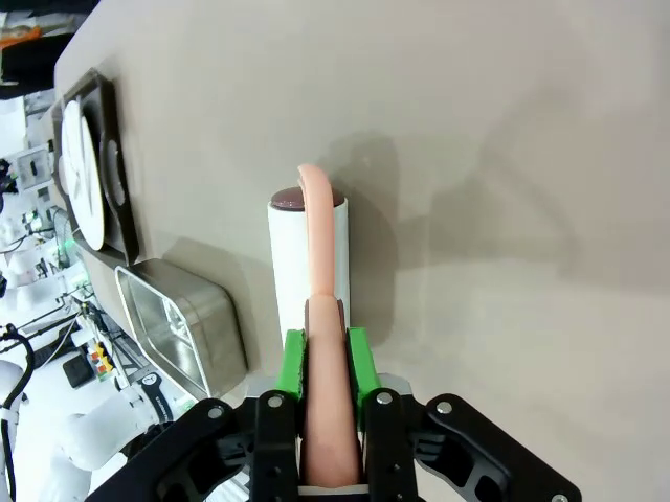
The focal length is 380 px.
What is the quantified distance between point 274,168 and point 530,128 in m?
0.164

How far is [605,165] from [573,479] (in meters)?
0.189

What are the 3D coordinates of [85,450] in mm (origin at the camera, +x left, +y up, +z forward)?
(501, -384, 572)

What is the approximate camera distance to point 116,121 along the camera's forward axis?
0.401 meters

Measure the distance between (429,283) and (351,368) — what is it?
93 millimetres

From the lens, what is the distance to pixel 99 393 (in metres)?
3.592

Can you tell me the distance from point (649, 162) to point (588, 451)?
0.533 feet

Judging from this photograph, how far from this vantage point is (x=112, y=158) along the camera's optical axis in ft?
1.368

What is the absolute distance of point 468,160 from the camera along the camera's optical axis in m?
0.166

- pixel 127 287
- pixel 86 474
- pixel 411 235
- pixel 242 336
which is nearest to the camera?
pixel 411 235

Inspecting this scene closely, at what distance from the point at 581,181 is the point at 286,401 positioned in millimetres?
143

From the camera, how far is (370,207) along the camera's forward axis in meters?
0.211

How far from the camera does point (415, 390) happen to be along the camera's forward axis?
23.8 cm

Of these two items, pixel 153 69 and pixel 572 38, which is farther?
pixel 153 69

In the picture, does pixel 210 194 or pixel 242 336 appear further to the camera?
pixel 242 336

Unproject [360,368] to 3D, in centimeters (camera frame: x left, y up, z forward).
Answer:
(-0.8, -3.6, 12.0)

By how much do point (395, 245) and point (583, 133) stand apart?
11.6 cm

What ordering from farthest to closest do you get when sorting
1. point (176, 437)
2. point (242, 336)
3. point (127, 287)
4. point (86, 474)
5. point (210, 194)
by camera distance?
point (86, 474)
point (127, 287)
point (242, 336)
point (210, 194)
point (176, 437)

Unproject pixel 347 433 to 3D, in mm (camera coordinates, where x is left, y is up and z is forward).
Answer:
(-3, -51, 102)

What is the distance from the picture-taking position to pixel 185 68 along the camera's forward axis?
10.95 inches

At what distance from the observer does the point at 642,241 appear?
0.409ft

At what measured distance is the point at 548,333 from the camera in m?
0.167

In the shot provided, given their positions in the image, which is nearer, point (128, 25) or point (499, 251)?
point (499, 251)
